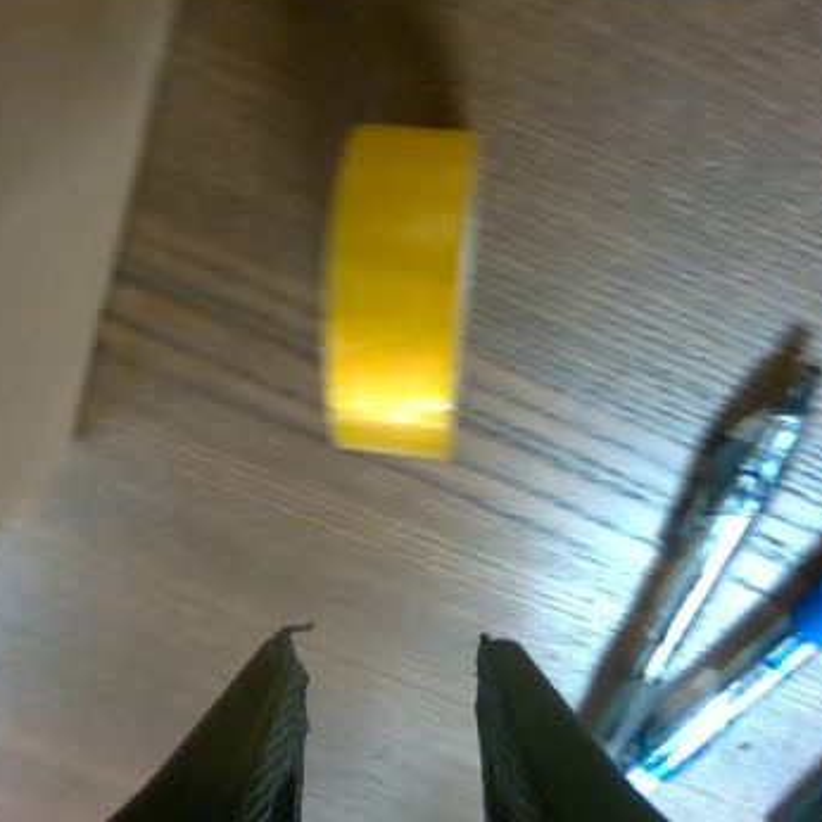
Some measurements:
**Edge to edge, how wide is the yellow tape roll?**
20mm

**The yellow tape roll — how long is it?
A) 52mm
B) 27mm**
A) 52mm

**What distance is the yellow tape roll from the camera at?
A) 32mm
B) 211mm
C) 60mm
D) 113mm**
D) 113mm

